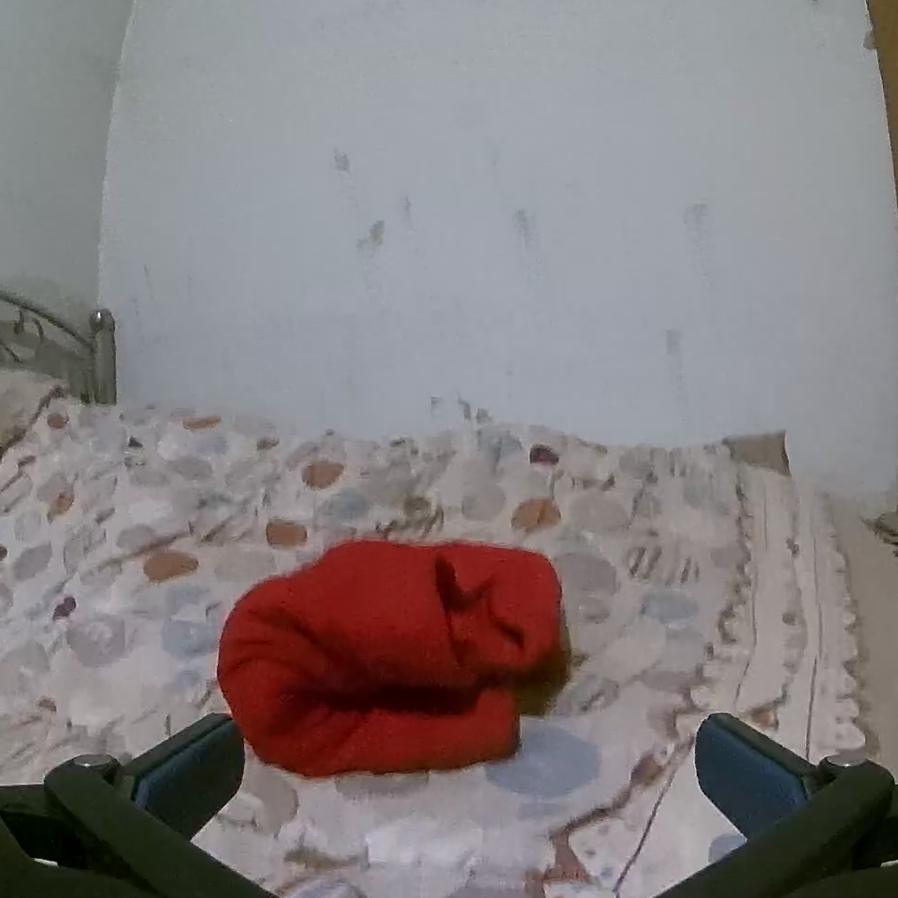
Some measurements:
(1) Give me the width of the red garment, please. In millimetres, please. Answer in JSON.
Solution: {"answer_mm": 142}
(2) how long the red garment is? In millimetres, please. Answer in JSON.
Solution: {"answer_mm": 208}
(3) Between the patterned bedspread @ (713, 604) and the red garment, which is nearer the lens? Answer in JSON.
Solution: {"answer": "red garment"}
